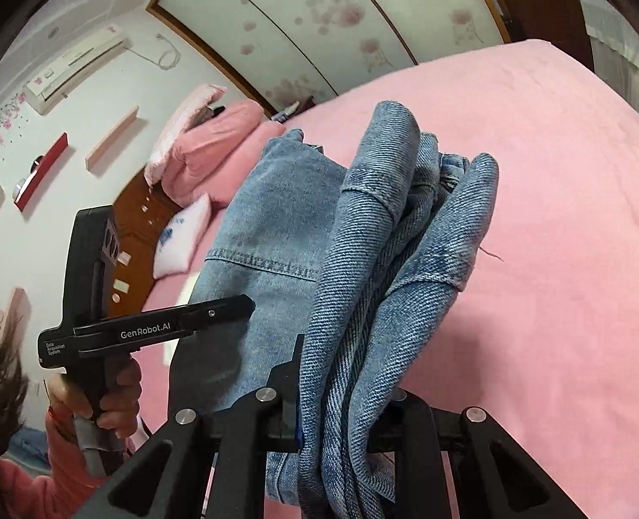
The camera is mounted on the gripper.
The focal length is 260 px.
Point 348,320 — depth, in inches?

Depth: 3.3in.

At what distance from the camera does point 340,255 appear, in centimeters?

About 8.1cm.

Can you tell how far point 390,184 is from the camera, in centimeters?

That's 8.1cm.

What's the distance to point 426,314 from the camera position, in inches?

Estimated at 2.9in.

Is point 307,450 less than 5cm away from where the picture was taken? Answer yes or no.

No

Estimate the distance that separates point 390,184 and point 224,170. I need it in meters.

I'd say 1.117m.

